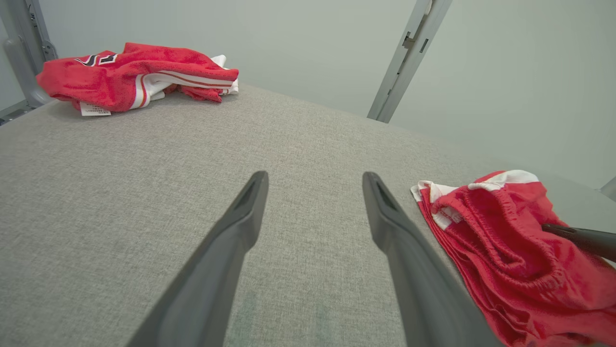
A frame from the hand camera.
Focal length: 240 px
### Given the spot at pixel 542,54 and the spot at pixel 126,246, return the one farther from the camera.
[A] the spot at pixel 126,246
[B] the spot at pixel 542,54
[B]

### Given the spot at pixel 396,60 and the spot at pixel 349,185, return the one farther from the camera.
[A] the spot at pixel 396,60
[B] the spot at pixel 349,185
[A]

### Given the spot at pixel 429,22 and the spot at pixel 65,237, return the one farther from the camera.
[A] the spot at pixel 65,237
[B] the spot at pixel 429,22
[B]

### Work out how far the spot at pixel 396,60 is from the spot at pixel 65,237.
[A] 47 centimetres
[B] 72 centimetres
[B]

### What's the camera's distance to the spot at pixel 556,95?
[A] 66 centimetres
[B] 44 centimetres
[A]

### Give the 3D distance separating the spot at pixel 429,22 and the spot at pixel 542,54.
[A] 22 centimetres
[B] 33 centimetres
[B]

